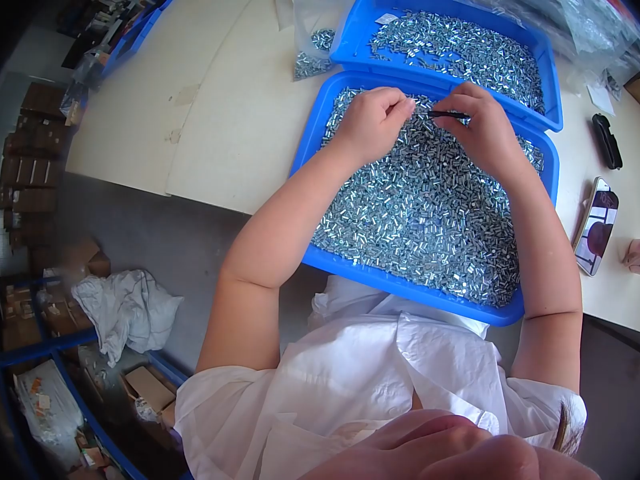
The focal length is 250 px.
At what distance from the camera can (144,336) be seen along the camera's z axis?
4.400 ft

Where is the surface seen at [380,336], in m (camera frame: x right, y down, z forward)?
(0.068, 0.109, 0.260)

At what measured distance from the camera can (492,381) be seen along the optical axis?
5.96 inches

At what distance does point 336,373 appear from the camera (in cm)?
20.6

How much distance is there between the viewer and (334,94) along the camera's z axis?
33.4 cm

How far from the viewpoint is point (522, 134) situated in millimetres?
249

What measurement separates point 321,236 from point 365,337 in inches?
6.23

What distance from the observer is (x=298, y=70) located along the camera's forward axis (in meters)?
0.36

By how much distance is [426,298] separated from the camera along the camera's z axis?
30.2cm

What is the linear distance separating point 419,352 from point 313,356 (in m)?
0.11

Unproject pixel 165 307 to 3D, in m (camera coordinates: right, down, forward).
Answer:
(-1.102, 0.460, 1.453)

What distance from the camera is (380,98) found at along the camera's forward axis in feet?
0.74

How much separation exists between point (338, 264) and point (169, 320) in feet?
5.45

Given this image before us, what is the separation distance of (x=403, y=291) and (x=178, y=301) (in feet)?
5.40

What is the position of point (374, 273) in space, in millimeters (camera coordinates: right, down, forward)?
(75, 46, 332)

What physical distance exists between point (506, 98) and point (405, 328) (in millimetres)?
370

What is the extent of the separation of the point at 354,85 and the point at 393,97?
13.2cm

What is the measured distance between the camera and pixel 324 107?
0.33 metres
